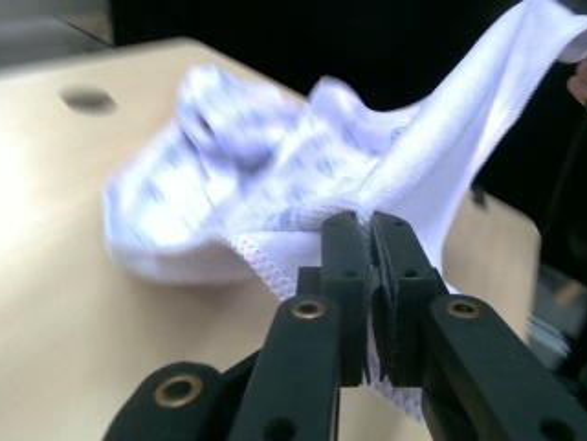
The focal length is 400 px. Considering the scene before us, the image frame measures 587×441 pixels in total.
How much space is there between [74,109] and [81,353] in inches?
11.49

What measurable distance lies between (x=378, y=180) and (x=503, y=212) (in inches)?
17.12

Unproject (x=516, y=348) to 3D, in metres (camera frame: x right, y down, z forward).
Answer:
(0.034, 0.020, 0.058)

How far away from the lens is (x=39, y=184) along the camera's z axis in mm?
346

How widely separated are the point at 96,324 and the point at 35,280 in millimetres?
55

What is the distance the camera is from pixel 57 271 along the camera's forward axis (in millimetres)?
290

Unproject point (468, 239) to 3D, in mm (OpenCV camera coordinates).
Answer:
(201, 22, 441)

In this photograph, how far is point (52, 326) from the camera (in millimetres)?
260

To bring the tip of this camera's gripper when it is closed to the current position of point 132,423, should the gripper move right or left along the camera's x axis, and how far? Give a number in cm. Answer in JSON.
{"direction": "left", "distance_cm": 4.0}

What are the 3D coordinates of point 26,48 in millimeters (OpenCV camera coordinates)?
(-1121, -724, 1748)

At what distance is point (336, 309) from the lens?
7.0cm

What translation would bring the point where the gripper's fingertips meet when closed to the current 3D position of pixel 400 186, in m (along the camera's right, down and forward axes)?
(0.023, -0.020, 0.043)

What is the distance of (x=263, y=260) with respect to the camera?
0.431 feet

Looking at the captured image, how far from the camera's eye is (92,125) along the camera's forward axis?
0.424m

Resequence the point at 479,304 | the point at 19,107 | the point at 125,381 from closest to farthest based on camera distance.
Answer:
the point at 479,304, the point at 125,381, the point at 19,107

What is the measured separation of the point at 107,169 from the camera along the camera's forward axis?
37.9 cm

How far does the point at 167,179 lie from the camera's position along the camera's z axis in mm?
253

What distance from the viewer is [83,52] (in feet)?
6.077

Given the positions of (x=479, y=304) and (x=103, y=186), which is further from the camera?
(x=103, y=186)

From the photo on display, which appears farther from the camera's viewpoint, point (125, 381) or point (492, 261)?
point (492, 261)

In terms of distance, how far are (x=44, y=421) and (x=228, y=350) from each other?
0.105 meters

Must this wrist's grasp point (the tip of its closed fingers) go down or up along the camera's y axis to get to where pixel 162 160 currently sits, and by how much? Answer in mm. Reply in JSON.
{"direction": "up", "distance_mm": 45}

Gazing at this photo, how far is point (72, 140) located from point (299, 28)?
0.580 m

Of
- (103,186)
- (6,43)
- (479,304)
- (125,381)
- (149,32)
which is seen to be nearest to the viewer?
(479,304)

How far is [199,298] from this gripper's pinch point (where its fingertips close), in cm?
21.4
